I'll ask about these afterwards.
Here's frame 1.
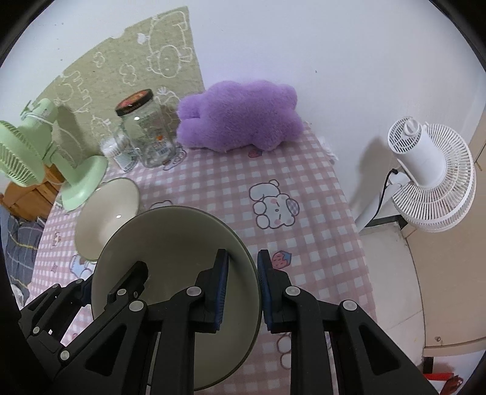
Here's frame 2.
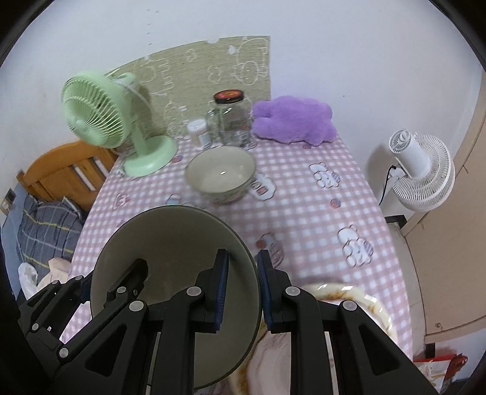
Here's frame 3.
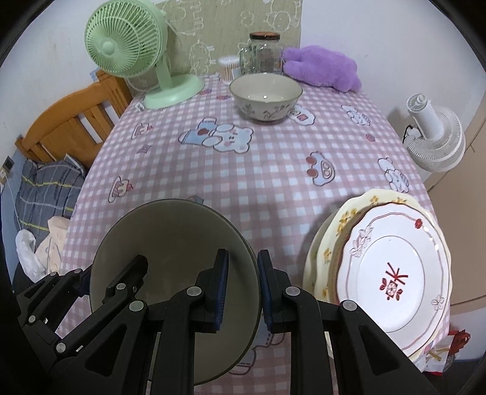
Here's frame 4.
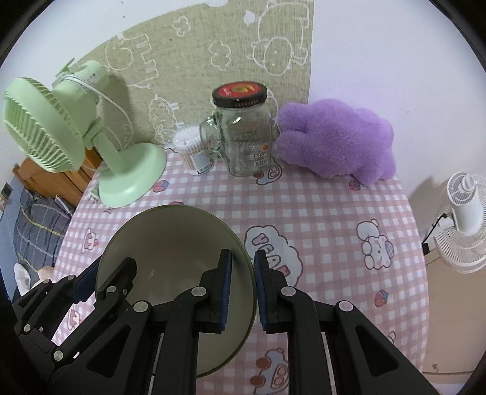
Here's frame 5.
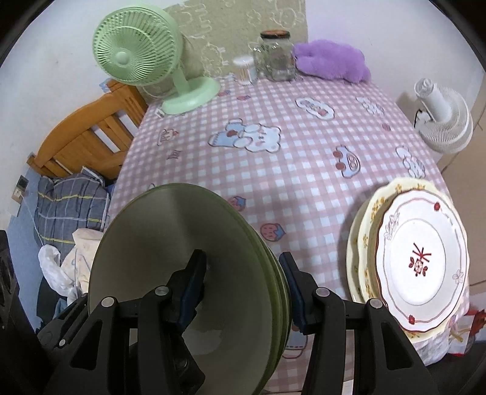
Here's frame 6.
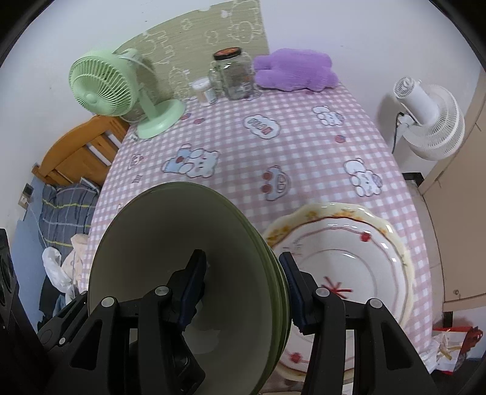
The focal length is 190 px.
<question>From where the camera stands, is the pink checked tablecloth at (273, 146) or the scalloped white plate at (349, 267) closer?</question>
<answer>The scalloped white plate</answer>
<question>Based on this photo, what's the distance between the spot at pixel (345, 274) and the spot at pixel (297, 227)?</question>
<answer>8.4 centimetres</answer>
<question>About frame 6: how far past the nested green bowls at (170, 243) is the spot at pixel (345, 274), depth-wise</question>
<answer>6.5 centimetres</answer>
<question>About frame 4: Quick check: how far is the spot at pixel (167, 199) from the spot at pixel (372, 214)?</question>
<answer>34.1 centimetres</answer>
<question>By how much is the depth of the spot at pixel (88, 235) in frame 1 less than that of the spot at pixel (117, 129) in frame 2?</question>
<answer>9.2 centimetres</answer>
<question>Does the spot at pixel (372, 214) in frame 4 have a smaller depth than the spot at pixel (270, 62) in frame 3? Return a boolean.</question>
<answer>True</answer>
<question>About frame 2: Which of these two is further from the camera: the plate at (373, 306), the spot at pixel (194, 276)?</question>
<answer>The plate at (373, 306)</answer>
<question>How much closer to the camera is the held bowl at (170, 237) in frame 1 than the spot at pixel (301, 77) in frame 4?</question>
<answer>10.5 centimetres</answer>
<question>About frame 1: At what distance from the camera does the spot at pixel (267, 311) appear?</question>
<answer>7.2 centimetres</answer>
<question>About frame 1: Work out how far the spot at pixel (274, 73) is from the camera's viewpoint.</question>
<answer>29.3 centimetres</answer>
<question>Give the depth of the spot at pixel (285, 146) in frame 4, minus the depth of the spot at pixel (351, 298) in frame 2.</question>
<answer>9.1 centimetres</answer>
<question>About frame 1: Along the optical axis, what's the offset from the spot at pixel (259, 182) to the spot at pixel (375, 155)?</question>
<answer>18.7 centimetres</answer>
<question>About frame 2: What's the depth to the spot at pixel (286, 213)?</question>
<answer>34.0 centimetres</answer>
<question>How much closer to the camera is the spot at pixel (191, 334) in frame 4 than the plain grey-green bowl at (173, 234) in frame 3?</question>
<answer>8.9 centimetres</answer>
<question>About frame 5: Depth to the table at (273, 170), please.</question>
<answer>28.6 centimetres</answer>
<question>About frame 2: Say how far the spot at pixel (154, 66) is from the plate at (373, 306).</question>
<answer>67.5 centimetres</answer>
